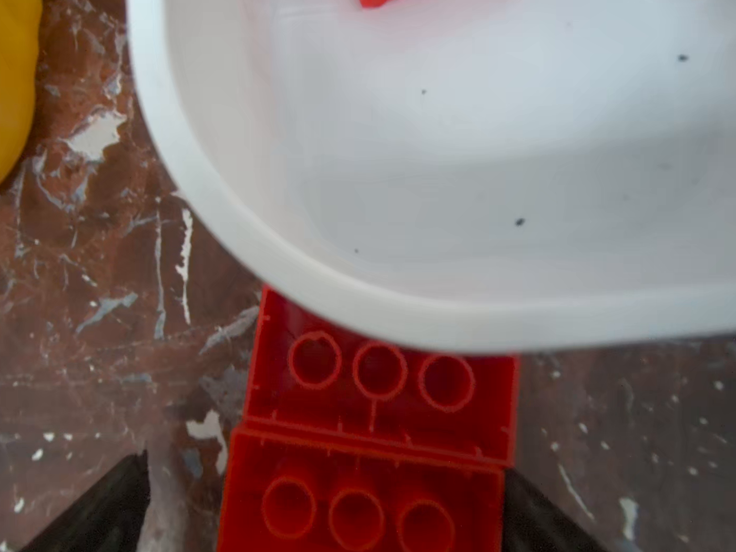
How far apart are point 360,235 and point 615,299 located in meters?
0.069

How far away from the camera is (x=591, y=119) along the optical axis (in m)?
0.124

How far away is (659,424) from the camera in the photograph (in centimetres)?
11.8

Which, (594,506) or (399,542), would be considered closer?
(399,542)

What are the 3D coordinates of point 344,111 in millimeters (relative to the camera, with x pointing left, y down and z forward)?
(9, -49, 114)

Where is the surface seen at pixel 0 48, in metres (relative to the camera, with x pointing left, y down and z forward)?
(0.106, -0.062, 0.085)

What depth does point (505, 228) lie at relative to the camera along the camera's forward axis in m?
0.116

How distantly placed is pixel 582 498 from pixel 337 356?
0.269 feet

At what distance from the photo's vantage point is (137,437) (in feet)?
0.328

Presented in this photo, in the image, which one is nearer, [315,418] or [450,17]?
[315,418]

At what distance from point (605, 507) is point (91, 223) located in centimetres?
17.6

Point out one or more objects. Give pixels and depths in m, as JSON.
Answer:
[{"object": "upside-down red lego", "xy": [363, 510], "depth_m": 0.088}]

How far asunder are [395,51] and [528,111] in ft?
0.151

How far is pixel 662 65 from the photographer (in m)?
0.129

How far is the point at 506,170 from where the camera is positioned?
119mm

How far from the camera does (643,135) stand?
12.5cm

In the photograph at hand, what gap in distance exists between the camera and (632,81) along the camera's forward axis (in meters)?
0.127

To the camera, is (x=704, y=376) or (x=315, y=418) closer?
(x=315, y=418)
